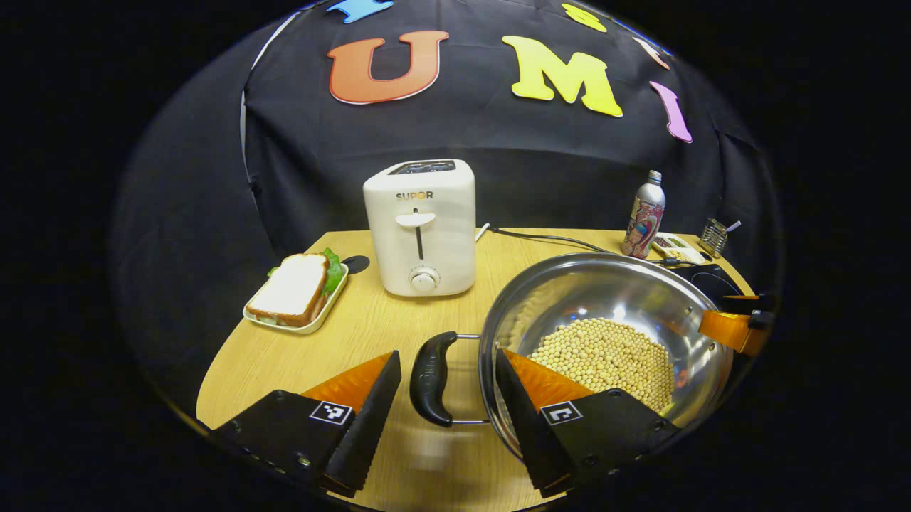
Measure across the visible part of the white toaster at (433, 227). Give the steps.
Physical span ≈ 10.6 cm
Edge pixels: (370, 232), (474, 224)
Span in the image = √((474 - 370)² + (232 - 224)²) = 104 px
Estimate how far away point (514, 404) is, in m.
0.090
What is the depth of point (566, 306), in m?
0.211
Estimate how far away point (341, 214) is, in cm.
50.2
